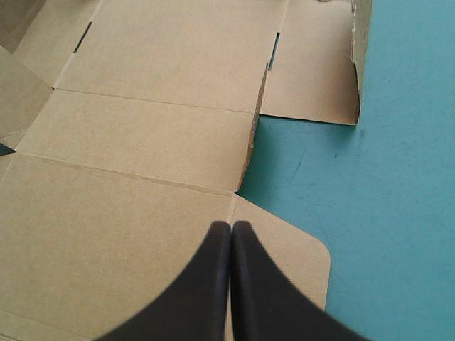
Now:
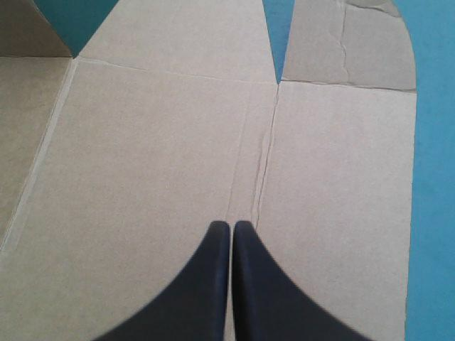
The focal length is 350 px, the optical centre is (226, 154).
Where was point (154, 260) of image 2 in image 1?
hidden
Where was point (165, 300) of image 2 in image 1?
on the gripper
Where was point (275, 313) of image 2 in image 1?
on the gripper
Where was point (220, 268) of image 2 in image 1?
on the gripper
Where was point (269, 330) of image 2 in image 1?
on the gripper
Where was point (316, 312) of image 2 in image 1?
on the gripper
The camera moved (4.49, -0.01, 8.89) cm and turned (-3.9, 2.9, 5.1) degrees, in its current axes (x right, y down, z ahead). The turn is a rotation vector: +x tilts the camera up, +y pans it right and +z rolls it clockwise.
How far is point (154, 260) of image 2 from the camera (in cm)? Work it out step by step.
Match in image 1: hidden, so can't triangulate
Depth by eye ≈ 22.7 cm
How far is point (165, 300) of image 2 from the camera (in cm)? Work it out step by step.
Match in image 1: it moves with the camera, so can't triangulate
Depth by eye ≈ 7.3 cm
